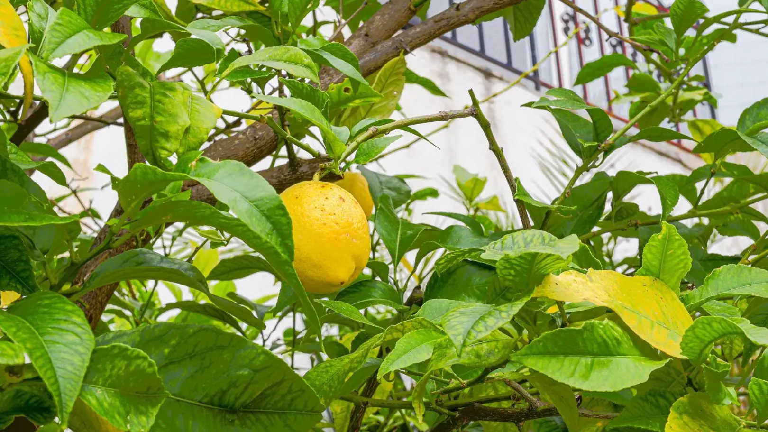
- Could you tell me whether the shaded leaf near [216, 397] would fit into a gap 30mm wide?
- No.
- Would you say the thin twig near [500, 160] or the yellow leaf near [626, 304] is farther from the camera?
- The thin twig.
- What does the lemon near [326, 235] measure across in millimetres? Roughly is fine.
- 56mm.
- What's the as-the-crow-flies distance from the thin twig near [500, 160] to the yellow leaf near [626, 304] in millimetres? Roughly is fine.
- 194mm.
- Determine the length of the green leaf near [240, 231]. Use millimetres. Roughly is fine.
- 138mm.
